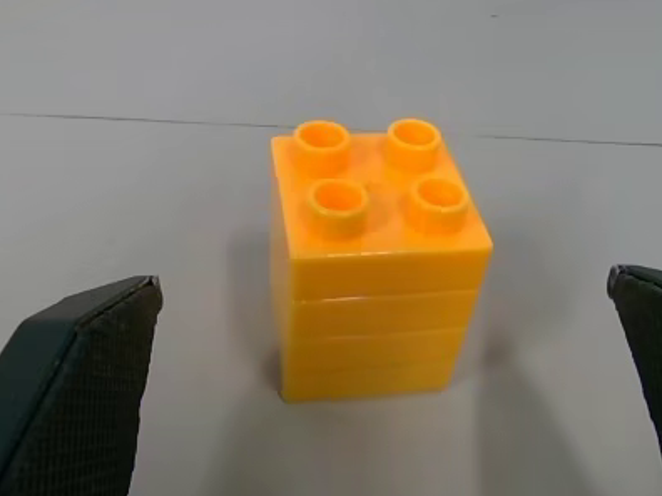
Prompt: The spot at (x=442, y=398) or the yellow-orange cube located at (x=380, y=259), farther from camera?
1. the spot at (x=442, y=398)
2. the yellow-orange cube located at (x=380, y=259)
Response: 1

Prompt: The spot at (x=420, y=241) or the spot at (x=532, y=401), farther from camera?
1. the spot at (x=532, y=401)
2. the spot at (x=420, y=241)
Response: 1

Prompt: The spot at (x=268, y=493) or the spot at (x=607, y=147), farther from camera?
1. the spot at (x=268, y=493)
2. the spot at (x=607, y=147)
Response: 2

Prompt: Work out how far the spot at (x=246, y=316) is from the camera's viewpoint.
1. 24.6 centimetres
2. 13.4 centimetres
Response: 2

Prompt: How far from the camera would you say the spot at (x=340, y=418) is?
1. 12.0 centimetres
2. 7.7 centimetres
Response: 1

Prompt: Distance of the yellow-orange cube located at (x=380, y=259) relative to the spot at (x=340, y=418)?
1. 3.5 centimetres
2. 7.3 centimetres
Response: 1

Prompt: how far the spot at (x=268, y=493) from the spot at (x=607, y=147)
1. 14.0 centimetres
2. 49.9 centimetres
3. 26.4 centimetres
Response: 1

